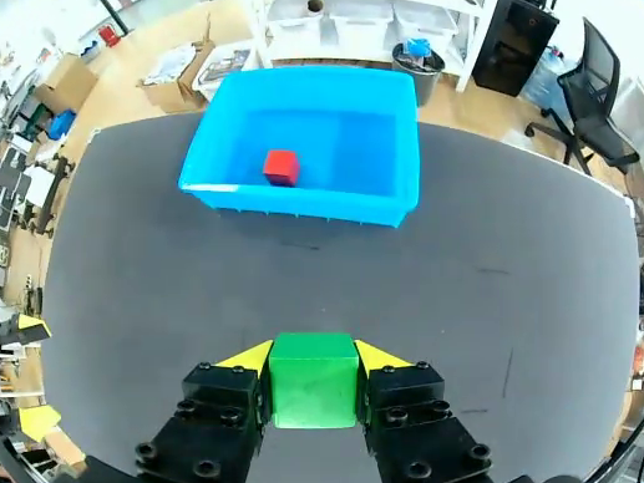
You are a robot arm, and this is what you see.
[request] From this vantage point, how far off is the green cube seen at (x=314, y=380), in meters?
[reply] 0.090 m or so.
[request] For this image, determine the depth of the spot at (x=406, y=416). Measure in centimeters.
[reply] 6.2 cm.
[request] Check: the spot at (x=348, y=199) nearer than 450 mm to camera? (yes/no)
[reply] yes
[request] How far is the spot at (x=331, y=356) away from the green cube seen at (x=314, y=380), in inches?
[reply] 0.5 in or so.
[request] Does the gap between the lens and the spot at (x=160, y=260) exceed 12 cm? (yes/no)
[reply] yes
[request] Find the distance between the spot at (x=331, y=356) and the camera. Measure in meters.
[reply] Roughly 0.093 m from the viewpoint.
